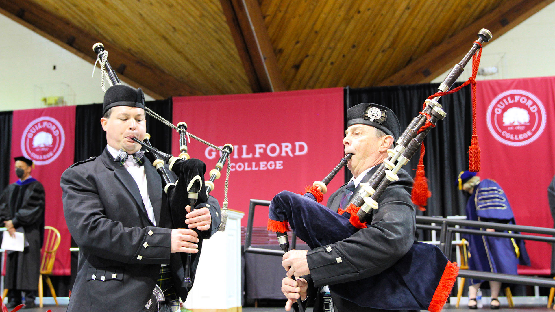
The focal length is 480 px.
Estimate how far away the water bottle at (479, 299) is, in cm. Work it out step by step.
Edge pixels: (479, 288), (480, 308)
Actual size ≈ 21.0 cm
Size in the image = √((480 - 479)² + (308 - 288)²) = 20 px
Distance = focal length · actual size / size in the image = 480 · 21.0 / 20 = 504.0 cm
